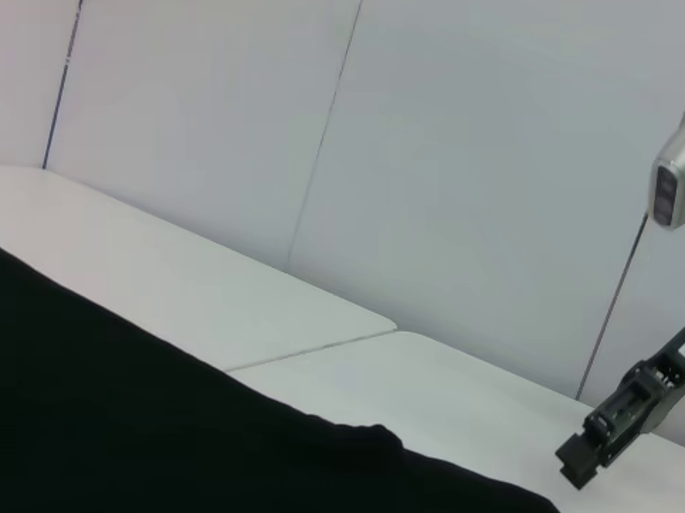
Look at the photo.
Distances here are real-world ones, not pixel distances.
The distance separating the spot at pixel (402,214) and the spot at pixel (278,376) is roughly 31.5 centimetres.
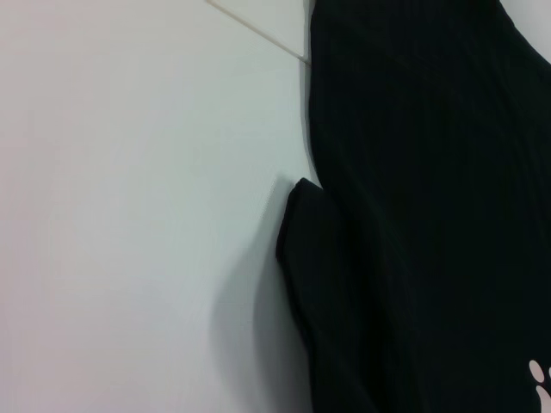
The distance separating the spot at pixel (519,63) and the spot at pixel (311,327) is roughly 48.0 centimetres.
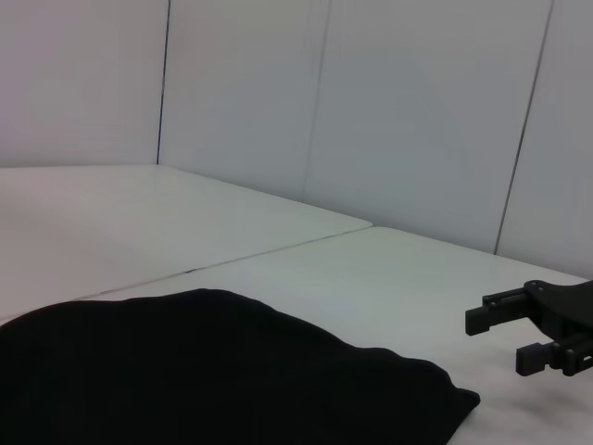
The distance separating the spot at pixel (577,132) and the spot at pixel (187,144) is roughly 72.2 centimetres.
